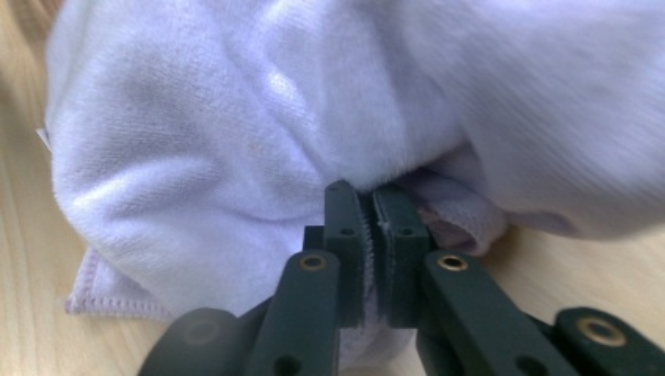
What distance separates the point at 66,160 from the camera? That's 8.9 centimetres.
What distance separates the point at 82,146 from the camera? That's 8.9 centimetres.
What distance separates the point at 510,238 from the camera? That's 13.5 centimetres.
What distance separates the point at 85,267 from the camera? That's 11.7 centimetres.
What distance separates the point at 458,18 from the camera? That's 7.0 centimetres.
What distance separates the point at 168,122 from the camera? That's 9.4 centimetres.
